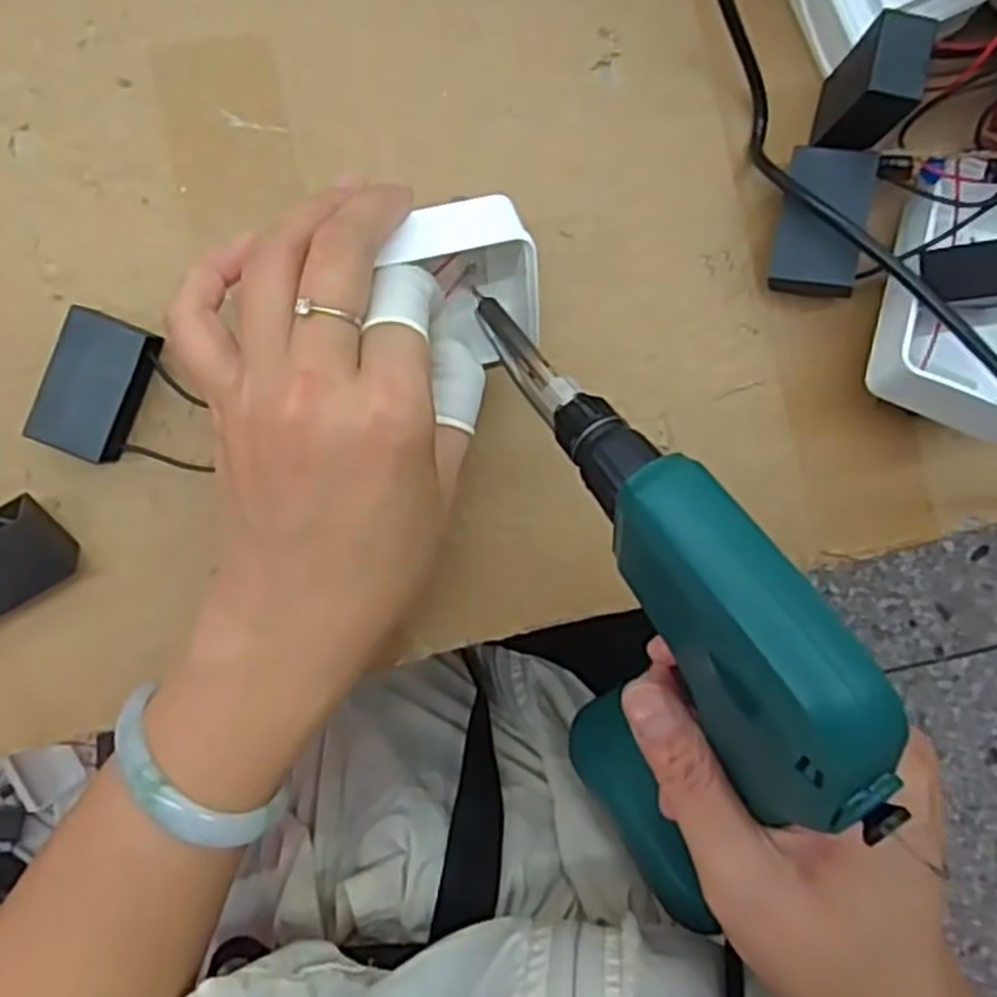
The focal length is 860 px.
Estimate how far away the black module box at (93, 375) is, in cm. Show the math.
Edges: (119, 319), (67, 454)
Actual size ≈ 5.1 cm
Apparent size = √((119 - 67)² + (454 - 319)²) = 145 px
Distance = focal length · actual size / apparent size = 860 · 5.1 / 145 = 30.2 cm
